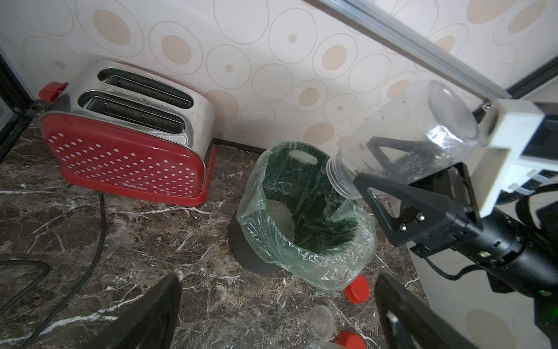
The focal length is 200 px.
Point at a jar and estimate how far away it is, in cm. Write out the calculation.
Position in the image: (407, 136)
Edge pixels: (375, 114), (423, 177)
Span in the image = sqrt((423 - 375)**2 + (177 - 114)**2) = 79 px
Real span ~ 6.9 cm
Distance from the camera = focal length * real span / span in the image = 200 * 6.9 / 79 = 17.5 cm
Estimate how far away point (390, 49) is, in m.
0.458
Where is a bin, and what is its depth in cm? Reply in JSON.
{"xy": [302, 259], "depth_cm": 26.5}
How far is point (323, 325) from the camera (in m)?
0.470
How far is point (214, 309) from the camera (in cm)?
39.9
